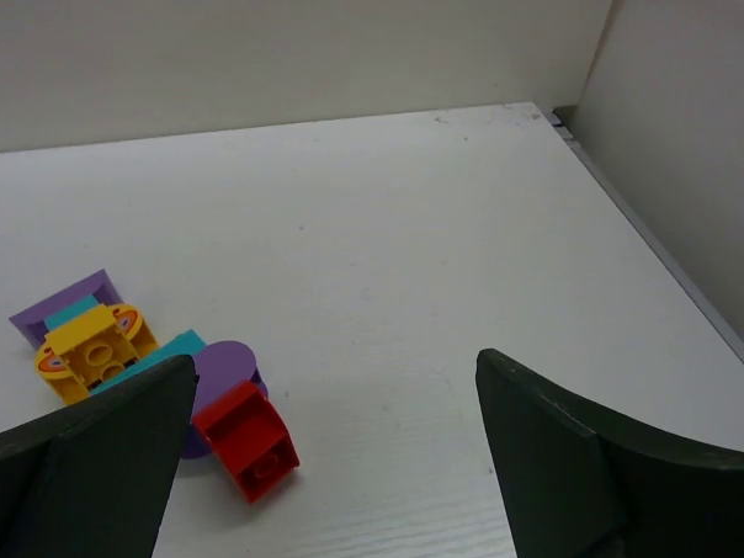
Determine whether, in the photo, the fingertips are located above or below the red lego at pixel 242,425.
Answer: above
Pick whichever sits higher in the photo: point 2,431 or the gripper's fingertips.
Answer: the gripper's fingertips
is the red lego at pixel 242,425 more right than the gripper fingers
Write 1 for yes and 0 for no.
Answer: 0
